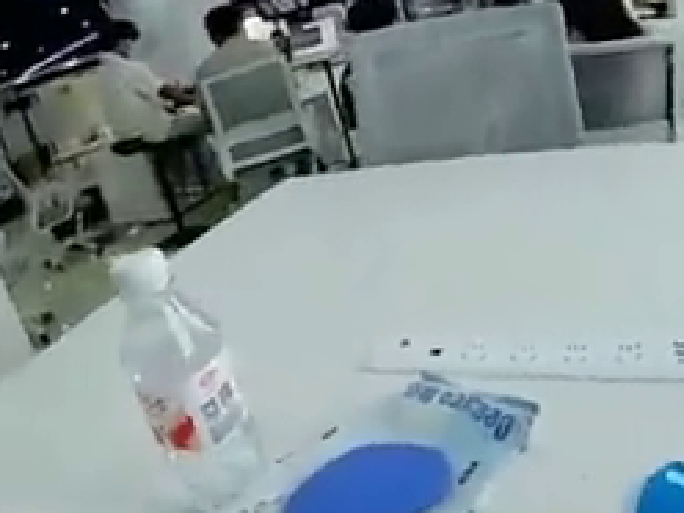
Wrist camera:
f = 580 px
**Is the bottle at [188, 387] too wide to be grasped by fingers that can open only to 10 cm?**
No.

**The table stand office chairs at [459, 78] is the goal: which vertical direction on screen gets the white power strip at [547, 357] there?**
Up.

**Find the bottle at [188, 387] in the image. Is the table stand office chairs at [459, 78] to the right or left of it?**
Right.

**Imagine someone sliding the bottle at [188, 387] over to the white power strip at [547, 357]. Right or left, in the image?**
Right.

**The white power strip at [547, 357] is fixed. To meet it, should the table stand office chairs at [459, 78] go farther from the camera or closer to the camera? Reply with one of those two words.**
Closer.

